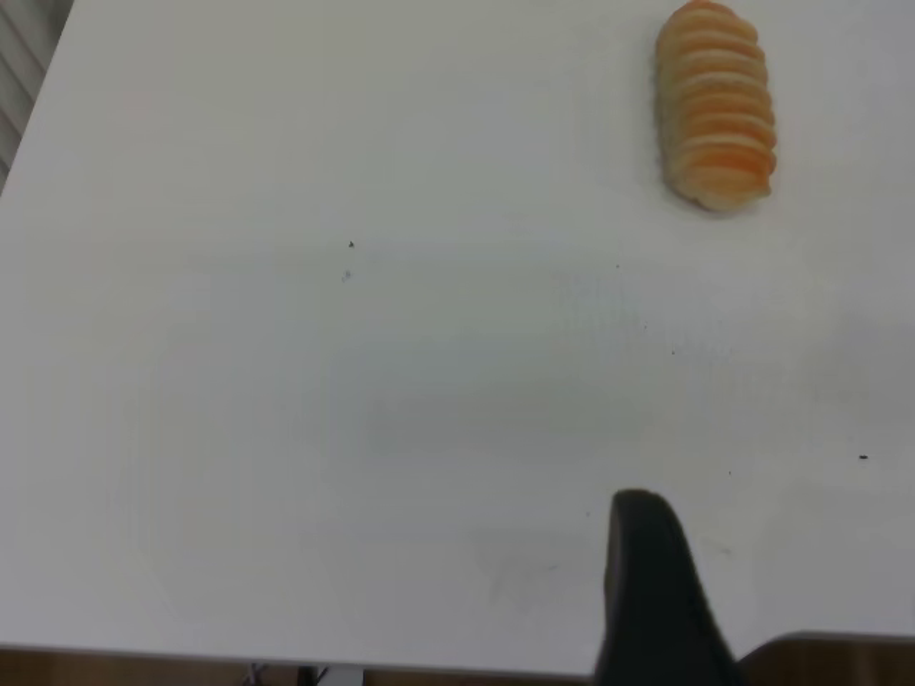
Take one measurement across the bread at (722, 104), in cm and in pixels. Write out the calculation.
Real size: about 6.9 cm
Endpoints: (655, 114), (771, 97)
Size in the image = sqrt((771 - 655)^2 + (114 - 97)^2) = 117 px
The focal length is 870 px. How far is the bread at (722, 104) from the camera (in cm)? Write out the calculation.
Distance from the camera = focal length * real size / size in the image = 870 * 6.9 / 117 = 51.3 cm
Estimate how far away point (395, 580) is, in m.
0.43
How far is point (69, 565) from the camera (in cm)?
43.2
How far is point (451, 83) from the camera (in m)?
0.56
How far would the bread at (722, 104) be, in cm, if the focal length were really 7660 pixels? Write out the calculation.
Distance from the camera = focal length * real size / size in the image = 7660 * 6.9 / 117 = 451.7 cm
